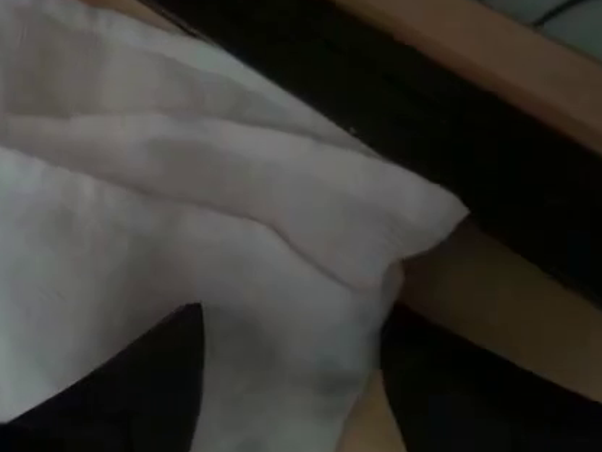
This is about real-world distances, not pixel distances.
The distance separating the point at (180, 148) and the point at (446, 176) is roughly 56 millimetres.
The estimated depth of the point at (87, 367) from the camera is 105 millimetres.
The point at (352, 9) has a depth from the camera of 99 millimetres.
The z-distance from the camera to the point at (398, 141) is 95 millimetres.
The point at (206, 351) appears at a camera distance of 100 millimetres.
